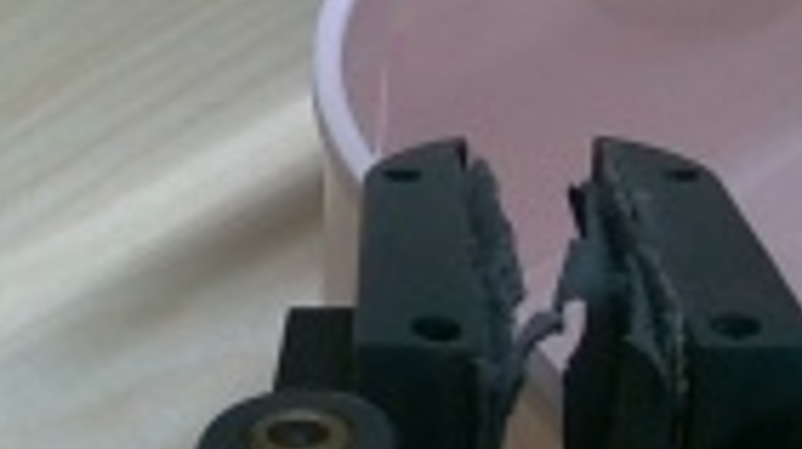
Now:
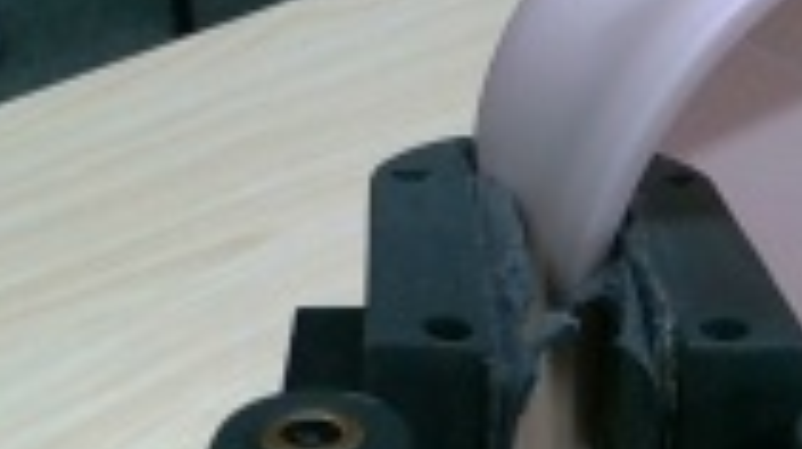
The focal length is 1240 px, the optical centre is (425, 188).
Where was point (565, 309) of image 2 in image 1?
on the gripper
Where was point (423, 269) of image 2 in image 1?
on the gripper
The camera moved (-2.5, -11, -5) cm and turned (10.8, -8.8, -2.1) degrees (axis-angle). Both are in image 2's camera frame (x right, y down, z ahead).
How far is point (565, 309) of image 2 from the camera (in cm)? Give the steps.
Same point in image 1: it moves with the camera, so can't triangulate
Depth by eye ≈ 9.5 cm
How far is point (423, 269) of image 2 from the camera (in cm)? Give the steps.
Same point in image 1: it moves with the camera, so can't triangulate
Depth by eye ≈ 8.8 cm
